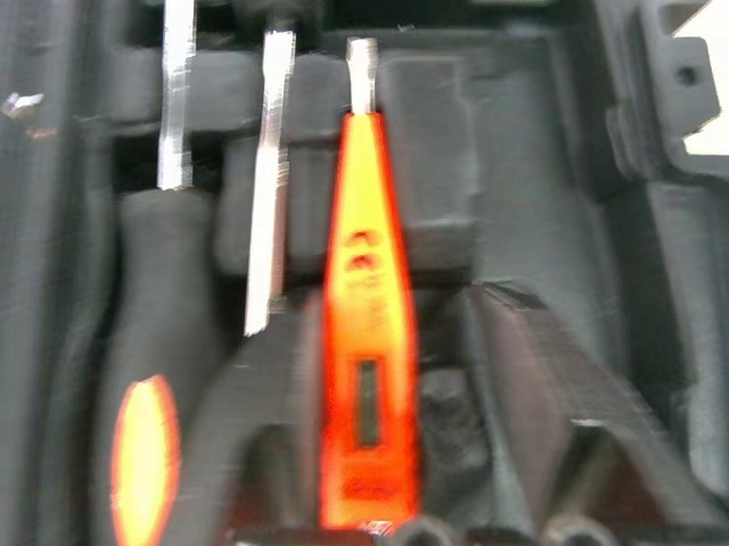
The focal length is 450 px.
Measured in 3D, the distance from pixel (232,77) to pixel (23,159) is 4 cm.
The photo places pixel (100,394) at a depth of 8 cm.
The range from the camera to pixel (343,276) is 9 cm.
